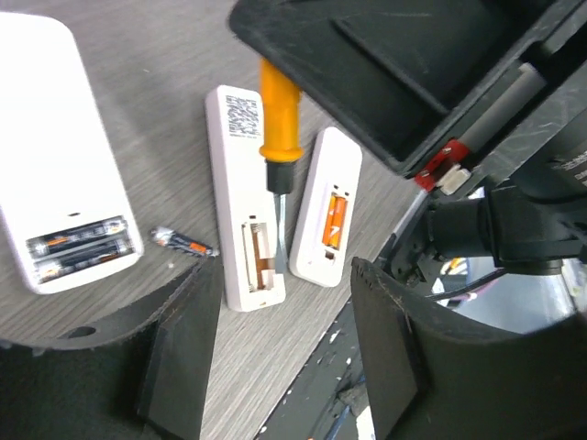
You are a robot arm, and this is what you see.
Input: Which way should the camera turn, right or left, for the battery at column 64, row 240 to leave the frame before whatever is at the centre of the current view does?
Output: right
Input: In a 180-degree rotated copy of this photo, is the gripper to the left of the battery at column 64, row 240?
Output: yes
